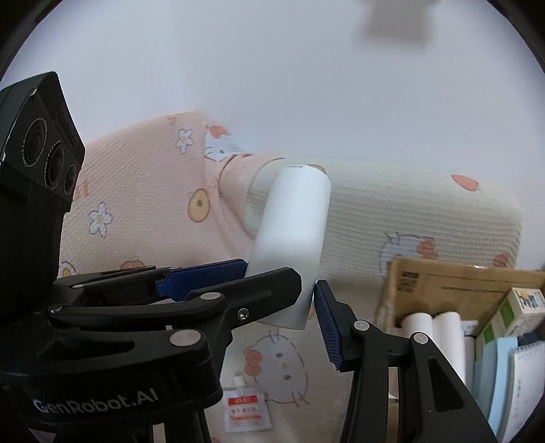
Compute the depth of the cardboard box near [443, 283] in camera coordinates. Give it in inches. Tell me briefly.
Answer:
Close to 6.8 in.
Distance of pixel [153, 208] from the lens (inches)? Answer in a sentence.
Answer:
It's roughly 14.6 in from the lens.
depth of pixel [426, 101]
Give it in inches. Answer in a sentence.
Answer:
I'd estimate 9.4 in.
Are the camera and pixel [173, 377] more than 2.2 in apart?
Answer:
no
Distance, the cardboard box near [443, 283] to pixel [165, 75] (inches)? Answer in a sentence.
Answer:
It's about 28.0 in.
